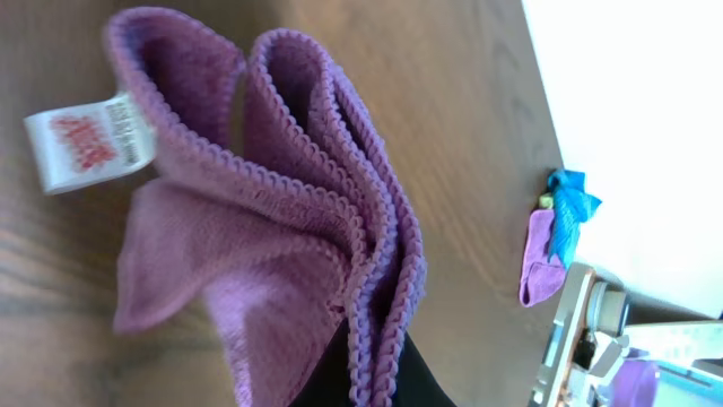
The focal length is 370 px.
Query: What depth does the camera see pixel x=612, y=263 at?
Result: 118.5 cm
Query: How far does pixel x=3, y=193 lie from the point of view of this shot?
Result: 15.6 cm
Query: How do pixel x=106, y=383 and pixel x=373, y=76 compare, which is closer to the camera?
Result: pixel x=106, y=383
